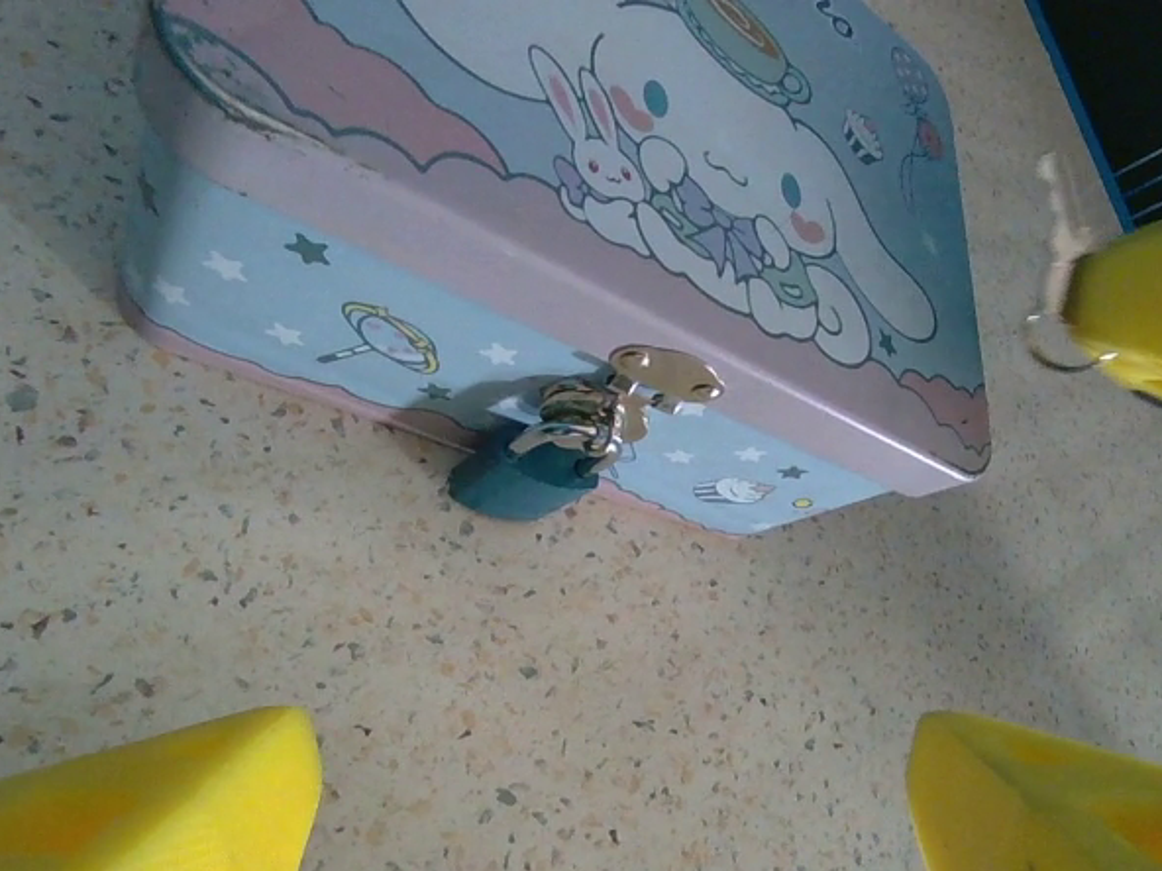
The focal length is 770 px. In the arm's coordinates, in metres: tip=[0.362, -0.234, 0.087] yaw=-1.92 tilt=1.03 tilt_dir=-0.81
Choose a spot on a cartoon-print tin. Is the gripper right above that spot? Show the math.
Cartoon-print tin: pixel (562, 118)
Where the gripper would land: (386, 763)
Error right in the picture: about -0.012 m (measured in the arm's xy plane; from this camera angle, the point appears right of the landing spot)
Error up in the picture: about 0.092 m
Picture right, in the arm's axes = (cos(yaw), sin(yaw)) = (cos(-1.92), sin(-1.92)) = (-0.342, -0.940)
Picture up, in the arm's axes = (-sin(yaw), cos(yaw)) = (0.940, -0.342)
Move = error right * picture right + error up * picture up = -0.012 * (-0.342, -0.940) + 0.092 * (0.940, -0.342) = (0.091, -0.020) m
Goal = tip + move = (0.362, -0.234) + (0.091, -0.020) = (0.453, -0.254) m
Length of the move = sqrt(0.091^2 + (-0.020)^2) = 0.093 m
Lined up (within 0.02 m)? 0.093 >= 0.02, so no
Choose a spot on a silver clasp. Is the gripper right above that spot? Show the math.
Silver clasp: pixel (636, 379)
Where the gripper would land: (386, 763)
Error right in the picture: about 0.014 m
Error up in the picture: about 0.061 m
Picture right, in the arm's axes = (cos(yaw), sin(yaw)) = (cos(-1.92), sin(-1.92)) = (-0.342, -0.940)
Picture up, in the arm's axes = (-sin(yaw), cos(yaw)) = (0.940, -0.342)
Move = error right * picture right + error up * picture up = 0.014 * (-0.342, -0.940) + 0.061 * (0.940, -0.342) = (0.053, -0.034) m
Goal = tip + move = (0.362, -0.234) + (0.053, -0.034) = (0.415, -0.268) m
Length of the move = sqrt(0.053^2 + (-0.034)^2) = 0.063 m
Lined up (within 0.02 m)? 0.063 >= 0.02, so no
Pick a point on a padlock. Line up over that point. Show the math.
Padlock: pixel (519, 477)
Where the gripper would land: (386, 763)
Error right in the picture: about 0.012 m
Error up in the picture: about 0.054 m
Picture right, in the arm's axes = (cos(yaw), sin(yaw)) = (cos(-1.92), sin(-1.92)) = (-0.342, -0.940)
Picture up, in the arm's axes = (-sin(yaw), cos(yaw)) = (0.940, -0.342)
Move = error right * picture right + error up * picture up = 0.012 * (-0.342, -0.940) + 0.054 * (0.940, -0.342) = (0.047, -0.030) m
Goal = tip + move = (0.362, -0.234) + (0.047, -0.030) = (0.409, -0.264) m
Length of the move = sqrt(0.047^2 + (-0.030)^2) = 0.056 m
Lined up already (within 0.02 m)? 0.056 >= 0.02, so no
